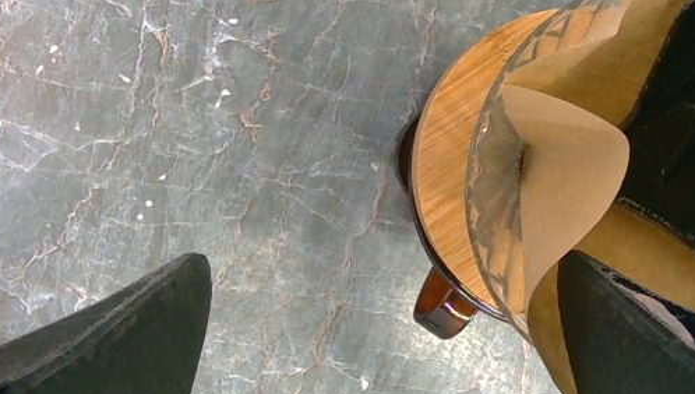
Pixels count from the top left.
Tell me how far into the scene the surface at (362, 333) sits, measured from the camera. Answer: approx. 29.1 cm
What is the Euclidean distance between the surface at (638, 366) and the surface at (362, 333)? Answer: approx. 20.1 cm
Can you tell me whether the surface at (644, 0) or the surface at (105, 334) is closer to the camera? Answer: the surface at (105, 334)
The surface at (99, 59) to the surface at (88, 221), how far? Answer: approx. 7.2 cm
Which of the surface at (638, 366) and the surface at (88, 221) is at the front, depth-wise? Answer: the surface at (638, 366)
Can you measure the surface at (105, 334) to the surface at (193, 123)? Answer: approx. 18.8 cm
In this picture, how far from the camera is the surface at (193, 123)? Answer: approx. 27.5 cm
